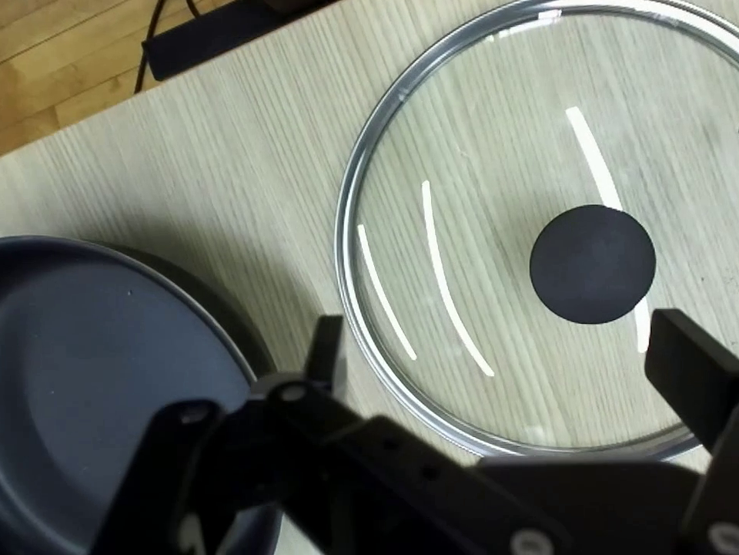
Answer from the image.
Please determine how far apart pixel <40, 345> and pixel <389, 228> are. (Unit: cm) A rough figure will do.
=> 25 centimetres
Tell me the distance from the viewpoint to pixel <574, 464>. (Unit: cm) A rough figure will do.
=> 10 centimetres
Compute the norm of the vector from pixel <418, 384> to pixel <251, 327>. (Unit: cm) A rough figure will do.
=> 11 centimetres
